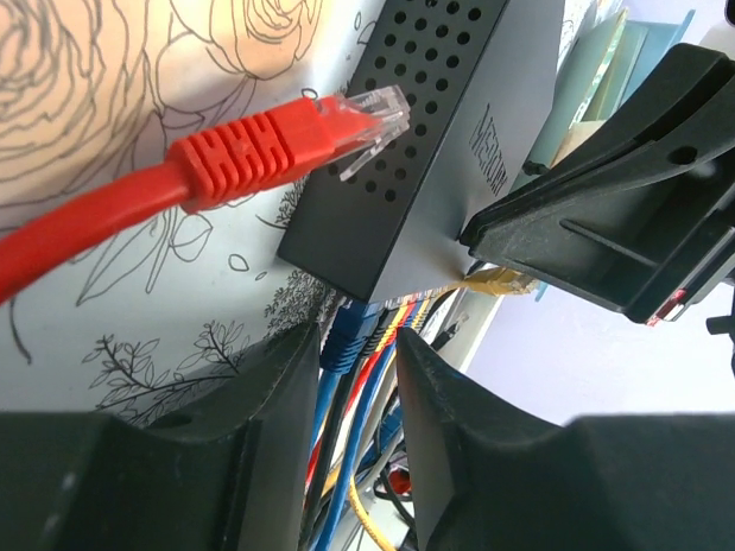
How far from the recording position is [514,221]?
16.3 centimetres

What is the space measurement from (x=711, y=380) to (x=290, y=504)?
32.04 inches

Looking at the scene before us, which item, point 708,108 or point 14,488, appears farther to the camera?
point 708,108

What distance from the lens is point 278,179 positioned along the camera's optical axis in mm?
72

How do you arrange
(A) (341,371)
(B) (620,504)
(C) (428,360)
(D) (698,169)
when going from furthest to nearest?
(D) (698,169) → (A) (341,371) → (C) (428,360) → (B) (620,504)

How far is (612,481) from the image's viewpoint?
0.030 meters

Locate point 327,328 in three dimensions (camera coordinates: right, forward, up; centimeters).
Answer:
(-1.4, 16.4, -1.9)

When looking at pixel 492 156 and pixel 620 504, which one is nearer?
pixel 620 504

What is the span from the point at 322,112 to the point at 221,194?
0.070 feet

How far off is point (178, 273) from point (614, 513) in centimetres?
7.4

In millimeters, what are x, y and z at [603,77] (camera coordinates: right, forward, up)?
(261, 513, 218)

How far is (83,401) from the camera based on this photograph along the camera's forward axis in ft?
0.249

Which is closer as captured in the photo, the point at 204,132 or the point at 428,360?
the point at 204,132

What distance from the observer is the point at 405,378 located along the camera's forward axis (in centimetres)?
10.5

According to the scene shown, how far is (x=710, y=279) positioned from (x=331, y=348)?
0.507 feet

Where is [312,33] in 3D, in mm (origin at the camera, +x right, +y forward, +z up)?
(-10, 84, 44)

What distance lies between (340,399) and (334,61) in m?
0.124

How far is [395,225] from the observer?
0.101 meters

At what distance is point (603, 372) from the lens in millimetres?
759

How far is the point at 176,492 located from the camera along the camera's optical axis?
1.63 inches

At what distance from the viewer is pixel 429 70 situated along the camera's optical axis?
0.098 meters

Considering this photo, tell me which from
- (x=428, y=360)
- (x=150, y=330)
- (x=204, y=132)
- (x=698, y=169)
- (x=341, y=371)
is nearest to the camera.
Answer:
(x=204, y=132)
